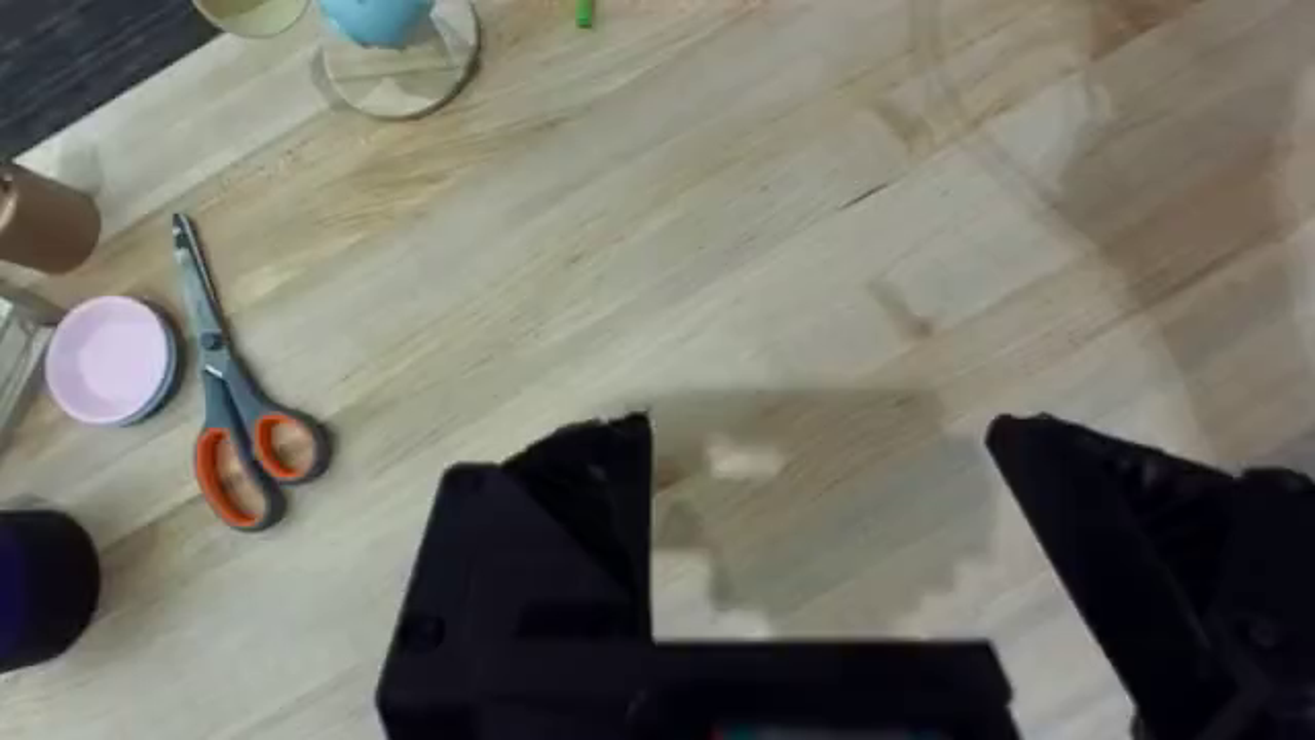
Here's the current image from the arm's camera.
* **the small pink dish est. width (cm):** 8.6
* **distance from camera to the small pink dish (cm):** 46.7
